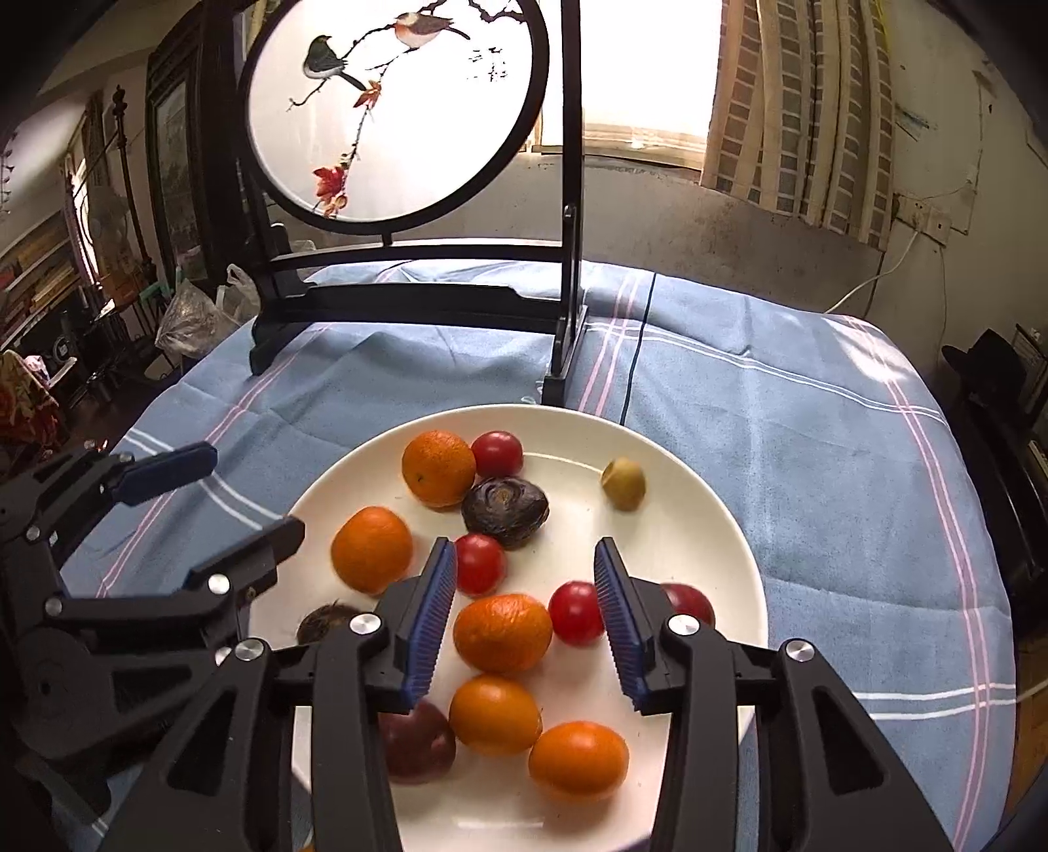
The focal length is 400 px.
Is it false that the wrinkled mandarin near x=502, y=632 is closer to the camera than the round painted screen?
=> no
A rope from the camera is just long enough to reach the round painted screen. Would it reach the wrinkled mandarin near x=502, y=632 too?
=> yes
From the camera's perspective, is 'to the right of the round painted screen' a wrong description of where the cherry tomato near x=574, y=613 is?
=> no
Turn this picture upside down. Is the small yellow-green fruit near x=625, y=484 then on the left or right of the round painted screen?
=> left
